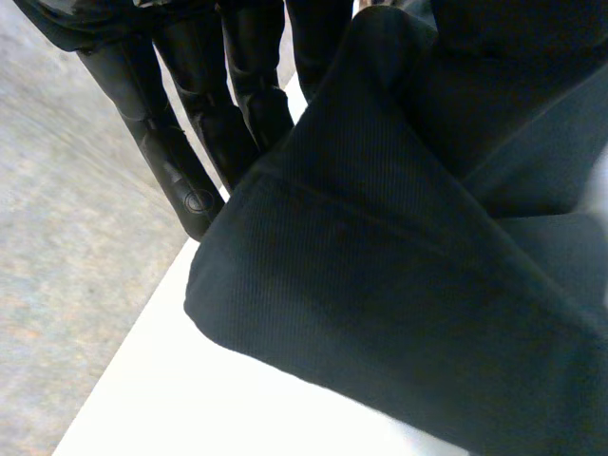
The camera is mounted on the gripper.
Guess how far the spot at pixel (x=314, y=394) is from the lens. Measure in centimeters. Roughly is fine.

30 centimeters

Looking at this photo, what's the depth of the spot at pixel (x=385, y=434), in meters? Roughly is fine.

0.24 meters

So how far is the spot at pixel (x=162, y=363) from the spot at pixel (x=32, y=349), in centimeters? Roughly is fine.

28 centimeters

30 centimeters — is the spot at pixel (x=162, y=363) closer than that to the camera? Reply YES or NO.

NO

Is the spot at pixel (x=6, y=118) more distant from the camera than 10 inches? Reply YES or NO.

YES

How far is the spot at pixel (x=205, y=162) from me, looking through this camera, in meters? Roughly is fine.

0.79 meters

